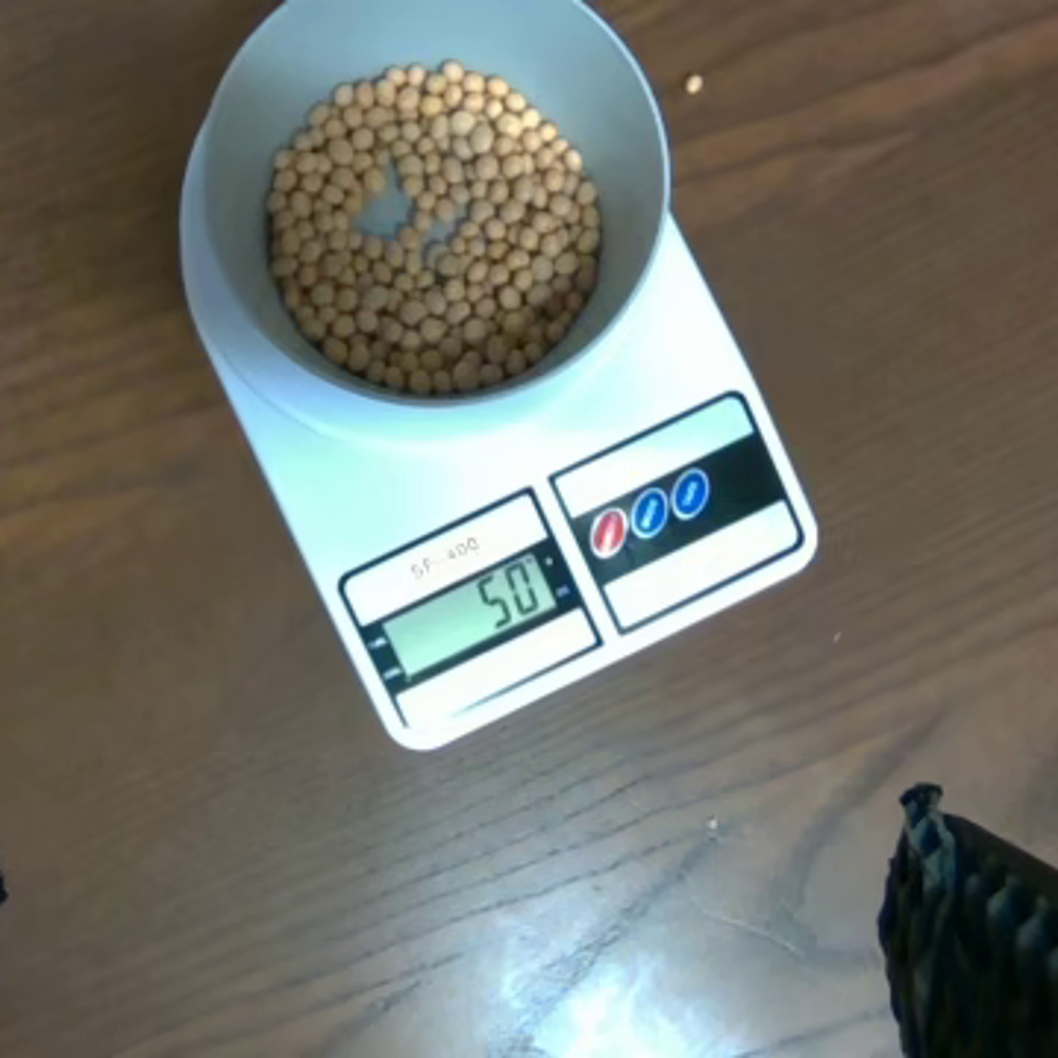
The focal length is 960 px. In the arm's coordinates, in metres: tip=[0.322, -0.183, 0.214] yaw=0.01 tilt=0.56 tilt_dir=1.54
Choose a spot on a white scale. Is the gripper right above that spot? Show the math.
White scale: pixel (530, 524)
Where the gripper would land: (426, 706)
Offset right in the image: about 0.032 m
Offset up in the image: about 0.057 m
Image right, in the arm's axes = (cos(yaw), sin(yaw)) = (cos(0.01), sin(0.01)) = (1.000, 0.010)
Image up, in the arm's axes = (-sin(yaw), cos(yaw)) = (-0.010, 1.000)
Move = offset right * image right + offset up * image up = 0.032 * (1.000, 0.010) + 0.057 * (-0.010, 1.000) = (0.031, 0.057) m
New position = tip + move = (0.322, -0.183) + (0.031, 0.057) = (0.353, -0.126) m
Distance to move = sqrt(0.031^2 + 0.057^2) = 0.065 m
Lined up (within 0.02 m)? 0.065 >= 0.02, so no
